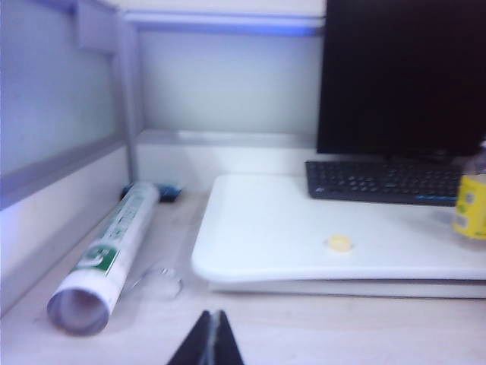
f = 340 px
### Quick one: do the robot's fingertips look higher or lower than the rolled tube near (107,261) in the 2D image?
Lower

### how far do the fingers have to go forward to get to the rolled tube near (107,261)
~27.4cm

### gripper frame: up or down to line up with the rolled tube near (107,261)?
Down

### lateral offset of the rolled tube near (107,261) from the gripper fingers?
Left by 17.6cm

